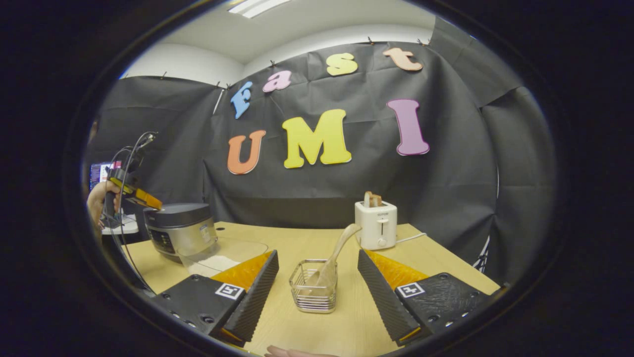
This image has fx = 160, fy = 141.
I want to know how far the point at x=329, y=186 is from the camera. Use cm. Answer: approximately 76.2 centimetres
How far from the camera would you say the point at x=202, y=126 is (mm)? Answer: approximately 1101 millimetres
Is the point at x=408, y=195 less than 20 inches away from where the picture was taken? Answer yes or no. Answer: no
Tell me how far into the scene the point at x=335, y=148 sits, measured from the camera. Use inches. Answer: approximately 29.1 inches
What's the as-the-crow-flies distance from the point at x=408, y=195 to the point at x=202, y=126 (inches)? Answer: approximately 65.7 inches
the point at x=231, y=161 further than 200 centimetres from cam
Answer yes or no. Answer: no
